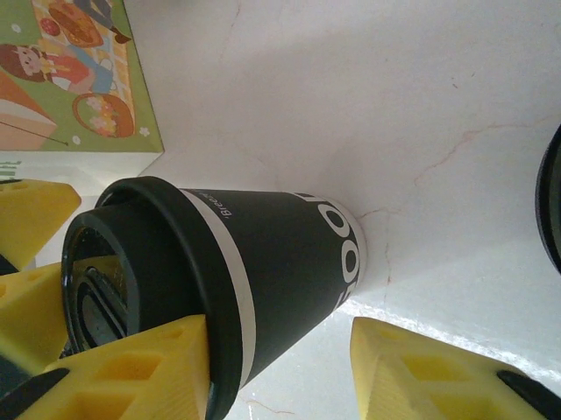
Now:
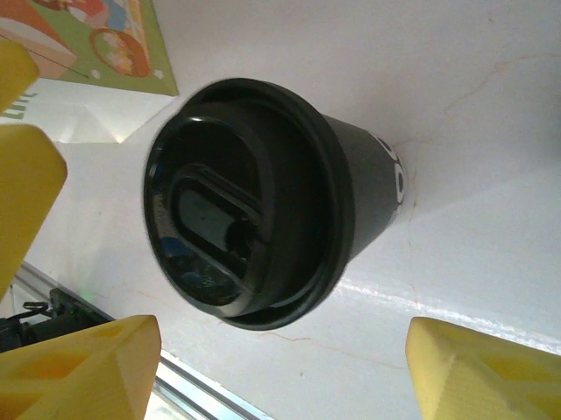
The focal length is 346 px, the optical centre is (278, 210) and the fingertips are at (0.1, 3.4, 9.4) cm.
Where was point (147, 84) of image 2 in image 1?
[131, 143]
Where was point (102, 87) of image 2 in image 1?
[82, 153]
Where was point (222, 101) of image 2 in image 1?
[116, 203]
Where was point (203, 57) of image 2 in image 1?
[184, 114]
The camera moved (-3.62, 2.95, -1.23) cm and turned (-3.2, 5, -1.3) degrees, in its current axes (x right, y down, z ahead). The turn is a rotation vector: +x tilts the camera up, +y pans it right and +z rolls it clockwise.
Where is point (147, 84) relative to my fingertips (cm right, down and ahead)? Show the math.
Match in image 1: (131, 143)
Lens distortion: small
Corrected for the turn = (131, 143) rotated by (3.2, -5, 1.3) degrees = (94, 115)
Parallax in x = 94 - 147 = -53 px
Pixels from centre = 94 - 278 = -184 px
Depth = (focal length · move right - pixels from centre · move ahead) / parallax = (346 · (-3.62) - (-184) · (-1.23)) / (-53) = (-1252.52 - 226.32) / (-53) = -1478.84 / (-53) = 27.9 cm
Right of the camera ≈ -10.7 cm
Down from the camera ≈ -10.3 cm
From the fingertips = (right, down, depth) - fingertips = (-10.7, -10.3, 27.9) - (0.1, 3.4, 9.4) = (-10.8, -13.7, 18.5) cm
Would closing now pinch that exact spot? no
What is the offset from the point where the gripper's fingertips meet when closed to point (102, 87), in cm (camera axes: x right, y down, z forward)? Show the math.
Match in image 1: (82, 153)
Lens distortion: small
Corrected for the turn = (82, 153) rotated by (3.2, -5, 1.3) degrees = (39, 124)
Parallax in x = 39 - 102 = -63 px
Pixels from centre = 39 - 278 = -239 px
Depth = (focal length · move right - pixels from centre · move ahead) / parallax = (346 · (-3.62) - (-239) · (-1.23)) / (-63) = (-1252.52 - 293.97) / (-63) = -1546.49 / (-63) = 24.5 cm
Right of the camera ≈ -12.7 cm
Down from the camera ≈ -8.7 cm
From the fingertips = (right, down, depth) - fingertips = (-12.7, -8.7, 24.5) - (0.1, 3.4, 9.4) = (-12.8, -12.1, 15.1) cm
Would closing now pinch that exact spot? no
